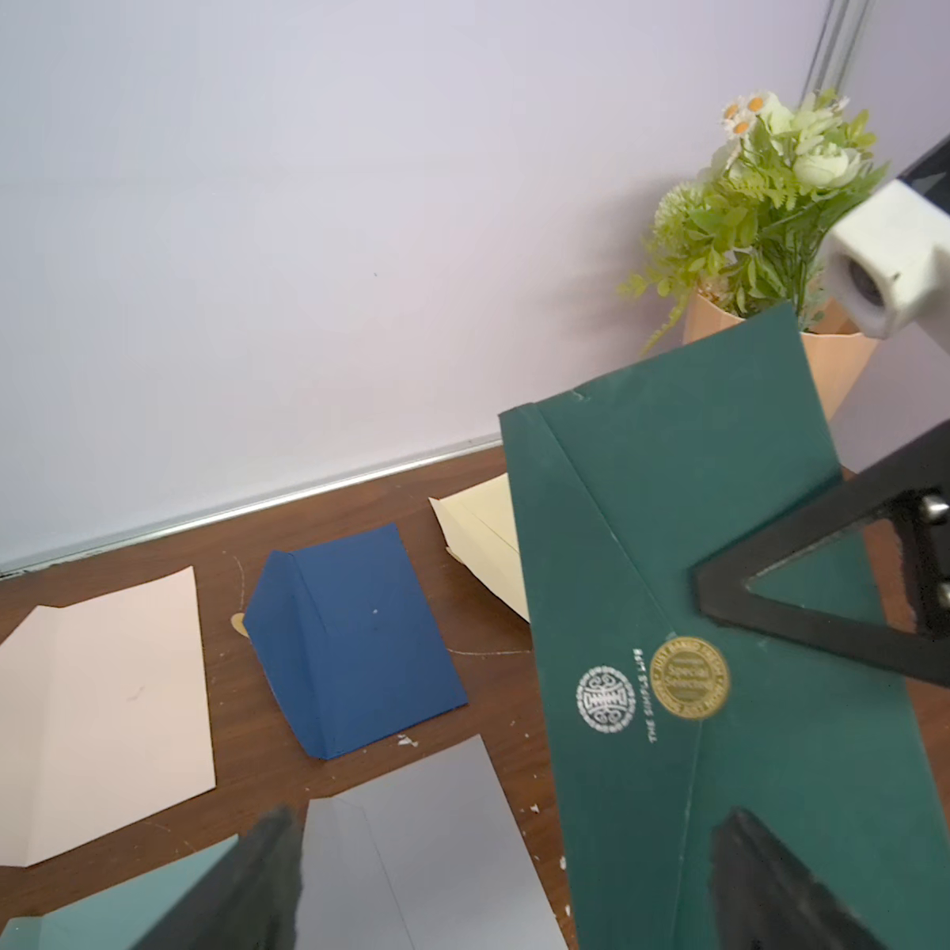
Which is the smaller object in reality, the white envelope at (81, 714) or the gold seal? The gold seal
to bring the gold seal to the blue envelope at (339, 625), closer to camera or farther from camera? Farther
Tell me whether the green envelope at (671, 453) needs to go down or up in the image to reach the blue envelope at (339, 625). Down
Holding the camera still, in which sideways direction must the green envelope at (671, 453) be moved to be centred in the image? Left
